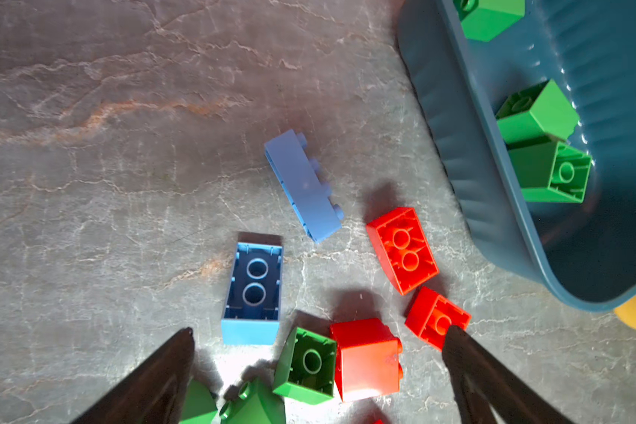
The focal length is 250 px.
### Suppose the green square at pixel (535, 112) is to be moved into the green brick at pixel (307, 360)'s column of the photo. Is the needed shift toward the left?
yes

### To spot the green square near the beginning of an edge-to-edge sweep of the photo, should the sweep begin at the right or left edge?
right

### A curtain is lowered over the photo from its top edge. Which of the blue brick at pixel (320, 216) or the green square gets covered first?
the green square

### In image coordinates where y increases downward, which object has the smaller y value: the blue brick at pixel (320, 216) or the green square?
the green square

